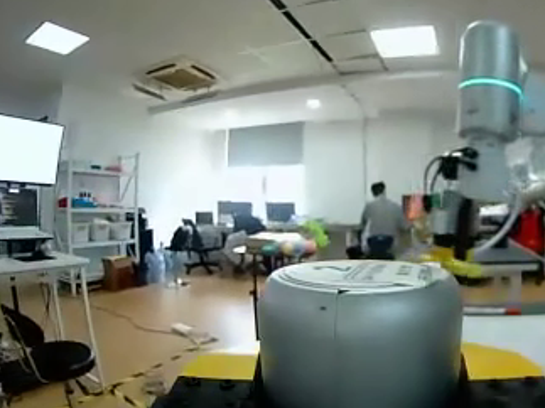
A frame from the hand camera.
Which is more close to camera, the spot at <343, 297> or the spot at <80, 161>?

the spot at <343, 297>

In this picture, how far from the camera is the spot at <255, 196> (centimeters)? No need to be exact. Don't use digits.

five hundred fifty-eight centimetres

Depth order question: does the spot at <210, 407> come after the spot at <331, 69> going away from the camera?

no

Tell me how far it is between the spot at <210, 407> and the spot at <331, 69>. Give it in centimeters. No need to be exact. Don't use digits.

four hundred twenty-five centimetres

